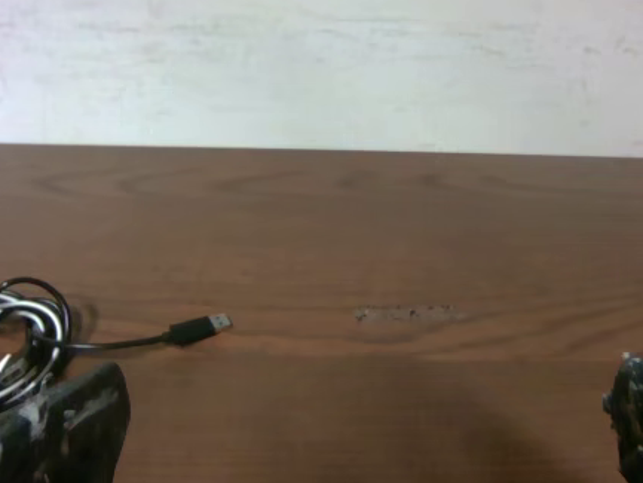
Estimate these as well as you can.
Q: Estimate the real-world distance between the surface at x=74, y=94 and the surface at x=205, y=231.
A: The distance is about 283mm.
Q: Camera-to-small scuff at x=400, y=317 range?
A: Depth: 350mm.
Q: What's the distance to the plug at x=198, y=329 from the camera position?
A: 339mm or so.
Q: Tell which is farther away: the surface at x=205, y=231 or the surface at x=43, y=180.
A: The surface at x=43, y=180 is further away.
